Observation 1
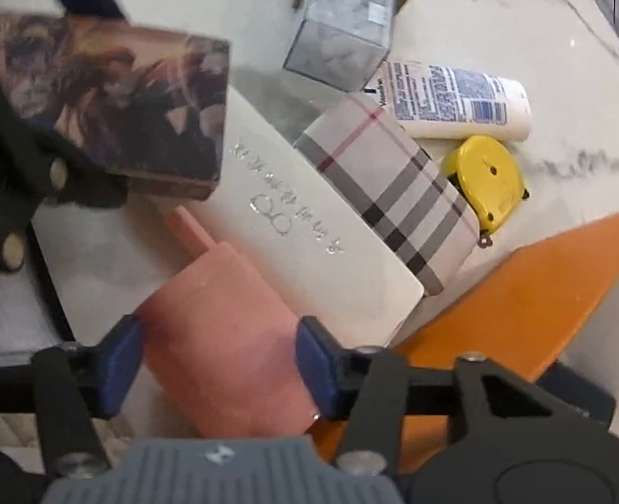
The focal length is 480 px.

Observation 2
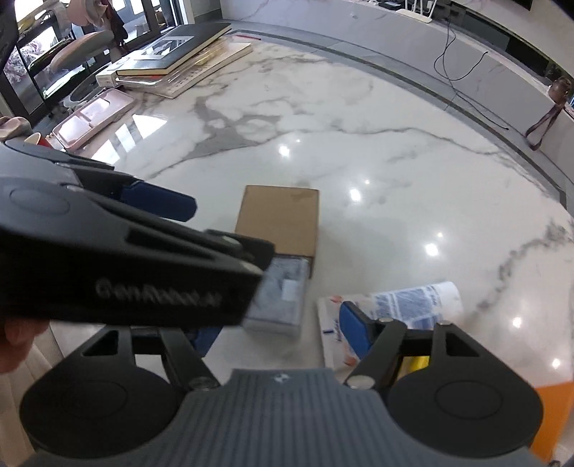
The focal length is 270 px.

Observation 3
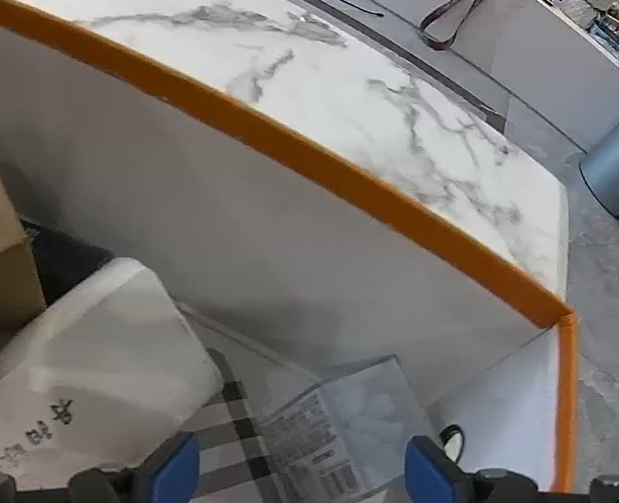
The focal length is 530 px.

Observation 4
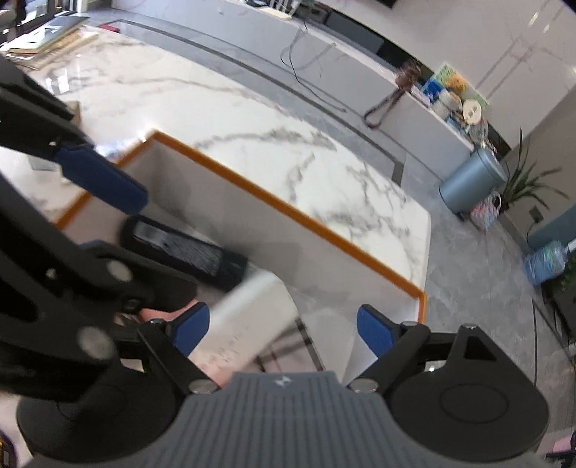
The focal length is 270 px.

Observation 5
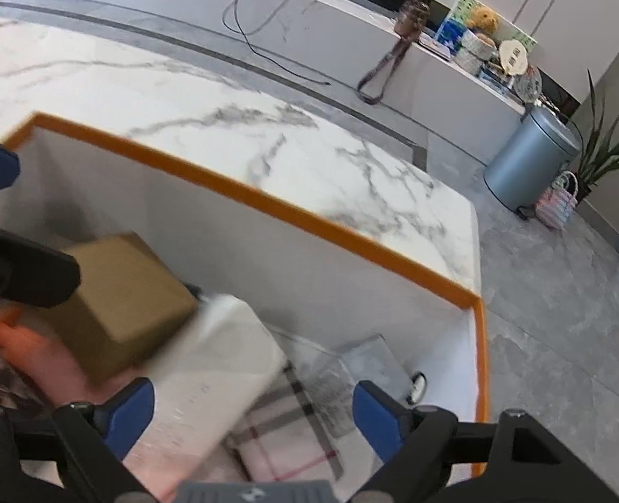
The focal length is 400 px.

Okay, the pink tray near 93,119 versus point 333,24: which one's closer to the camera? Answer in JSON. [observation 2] {"value": "pink tray near 93,119"}
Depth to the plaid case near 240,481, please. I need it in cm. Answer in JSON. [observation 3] {"value_cm": 18.1}
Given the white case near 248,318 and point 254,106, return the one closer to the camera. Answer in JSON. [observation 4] {"value": "white case near 248,318"}
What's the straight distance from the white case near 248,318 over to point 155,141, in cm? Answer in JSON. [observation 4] {"value_cm": 17.1}
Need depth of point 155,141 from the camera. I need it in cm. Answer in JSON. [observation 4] {"value_cm": 21.1}
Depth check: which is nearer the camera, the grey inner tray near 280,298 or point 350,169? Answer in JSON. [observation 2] {"value": "grey inner tray near 280,298"}
